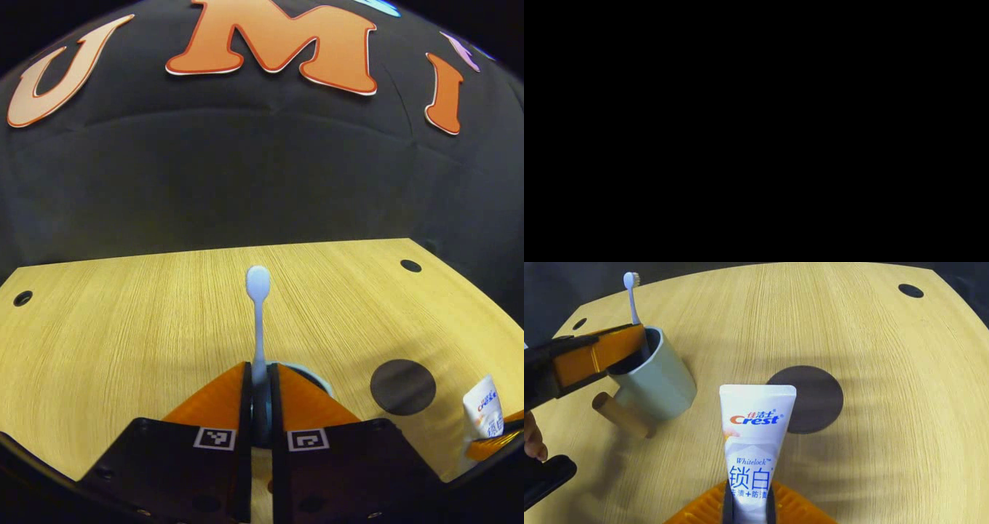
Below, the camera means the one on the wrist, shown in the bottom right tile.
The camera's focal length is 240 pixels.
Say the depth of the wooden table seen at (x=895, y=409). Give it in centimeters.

23.5 centimeters

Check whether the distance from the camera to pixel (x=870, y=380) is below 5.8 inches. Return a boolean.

False

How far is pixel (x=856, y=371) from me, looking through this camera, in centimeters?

27.0 centimeters

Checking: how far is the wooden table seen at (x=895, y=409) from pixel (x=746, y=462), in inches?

8.0 inches

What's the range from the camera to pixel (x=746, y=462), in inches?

4.7 inches

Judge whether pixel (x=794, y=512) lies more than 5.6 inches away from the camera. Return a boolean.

False

